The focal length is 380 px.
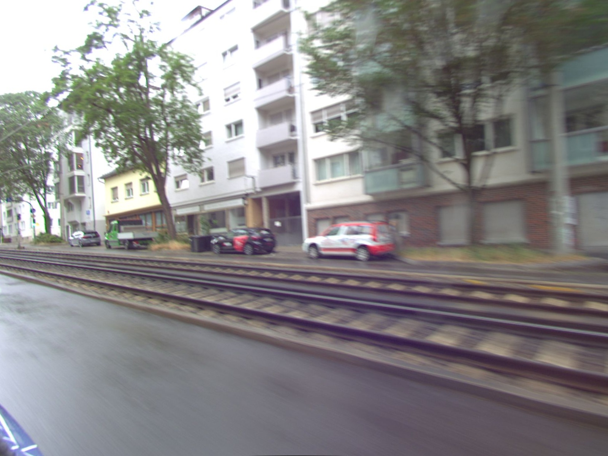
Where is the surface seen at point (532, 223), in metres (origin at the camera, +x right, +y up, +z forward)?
(9.42, 0.20, 15.73)

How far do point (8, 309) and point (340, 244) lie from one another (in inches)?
451

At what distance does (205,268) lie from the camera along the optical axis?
1479 centimetres

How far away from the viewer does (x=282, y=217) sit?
29.1 metres

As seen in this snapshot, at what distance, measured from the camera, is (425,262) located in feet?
46.1

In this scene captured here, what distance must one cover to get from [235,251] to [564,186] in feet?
49.1

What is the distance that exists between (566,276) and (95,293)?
13.1m

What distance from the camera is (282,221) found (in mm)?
25079

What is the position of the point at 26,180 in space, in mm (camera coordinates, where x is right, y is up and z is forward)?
(-31927, 5335, 43163)

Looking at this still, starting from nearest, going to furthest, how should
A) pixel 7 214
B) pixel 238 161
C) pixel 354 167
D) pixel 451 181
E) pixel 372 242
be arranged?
pixel 372 242 < pixel 451 181 < pixel 354 167 < pixel 238 161 < pixel 7 214

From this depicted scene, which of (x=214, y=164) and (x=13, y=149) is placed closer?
(x=214, y=164)

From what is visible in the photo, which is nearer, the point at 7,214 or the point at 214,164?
the point at 214,164

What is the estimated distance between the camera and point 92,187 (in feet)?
148

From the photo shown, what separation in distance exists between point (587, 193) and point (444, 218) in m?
5.53

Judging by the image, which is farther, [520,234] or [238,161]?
[238,161]

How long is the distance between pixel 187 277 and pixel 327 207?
40.4ft

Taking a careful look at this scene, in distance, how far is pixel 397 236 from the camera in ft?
56.3

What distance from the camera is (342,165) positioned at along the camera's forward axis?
874 inches

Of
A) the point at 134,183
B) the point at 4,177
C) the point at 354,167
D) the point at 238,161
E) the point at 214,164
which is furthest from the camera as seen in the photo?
the point at 4,177

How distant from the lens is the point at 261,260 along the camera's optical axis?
61.7ft

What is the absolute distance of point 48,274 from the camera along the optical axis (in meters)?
15.4

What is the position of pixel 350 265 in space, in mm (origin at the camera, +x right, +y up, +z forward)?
(1958, -1516, 15872)

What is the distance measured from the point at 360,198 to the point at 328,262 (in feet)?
17.4
